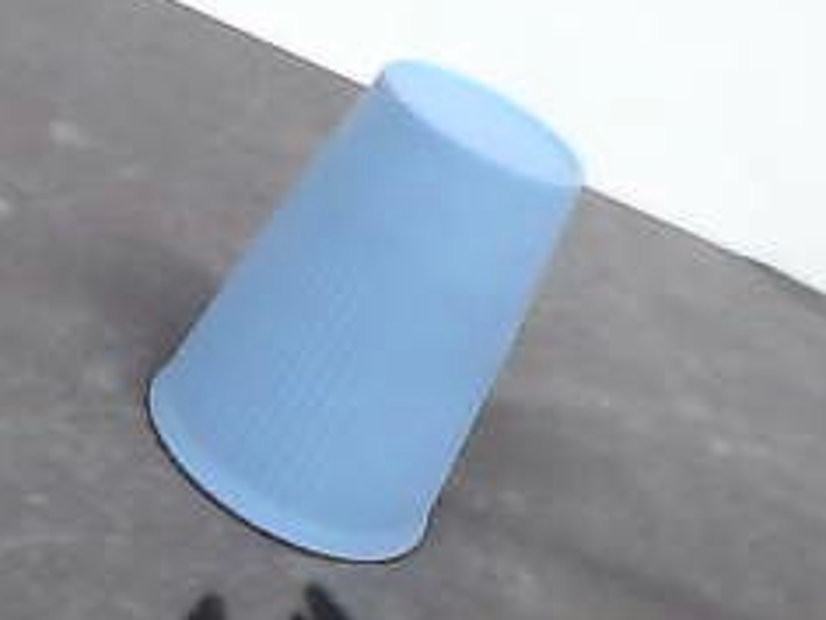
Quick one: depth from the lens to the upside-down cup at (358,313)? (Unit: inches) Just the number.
15.1
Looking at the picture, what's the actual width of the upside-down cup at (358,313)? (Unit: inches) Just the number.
2.8
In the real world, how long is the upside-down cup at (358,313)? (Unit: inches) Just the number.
4.9
